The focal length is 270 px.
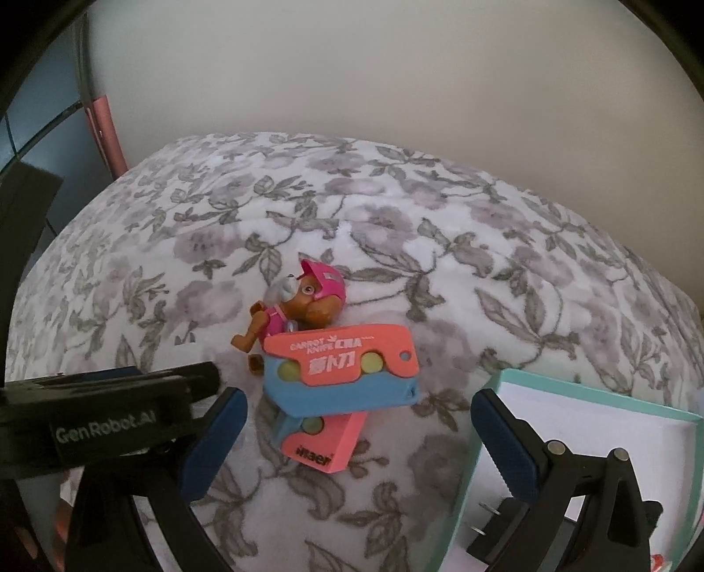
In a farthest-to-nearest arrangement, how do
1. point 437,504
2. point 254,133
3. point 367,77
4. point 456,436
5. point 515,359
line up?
1. point 254,133
2. point 367,77
3. point 515,359
4. point 456,436
5. point 437,504

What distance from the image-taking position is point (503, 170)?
1.026 feet

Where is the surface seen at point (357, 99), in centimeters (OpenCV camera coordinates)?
(0.0, -33.4, 33.4)

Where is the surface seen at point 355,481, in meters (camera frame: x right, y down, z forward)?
(-0.001, 0.088, 0.121)

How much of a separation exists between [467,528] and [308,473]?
90mm

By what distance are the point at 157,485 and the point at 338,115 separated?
1.616 feet

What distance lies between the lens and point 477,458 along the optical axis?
10.0 cm

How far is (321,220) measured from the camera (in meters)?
0.231

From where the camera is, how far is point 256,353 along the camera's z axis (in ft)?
0.538

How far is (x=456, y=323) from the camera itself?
0.172m

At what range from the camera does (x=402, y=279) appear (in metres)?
0.194

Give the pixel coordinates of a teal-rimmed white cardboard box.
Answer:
(590, 390)

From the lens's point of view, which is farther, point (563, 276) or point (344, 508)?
point (563, 276)

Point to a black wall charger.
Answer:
(506, 524)

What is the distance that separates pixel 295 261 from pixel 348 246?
1.71 inches

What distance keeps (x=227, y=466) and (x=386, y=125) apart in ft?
1.491

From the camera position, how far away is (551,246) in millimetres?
219

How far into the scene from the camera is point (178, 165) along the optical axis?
0.380 metres

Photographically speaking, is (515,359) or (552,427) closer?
(552,427)
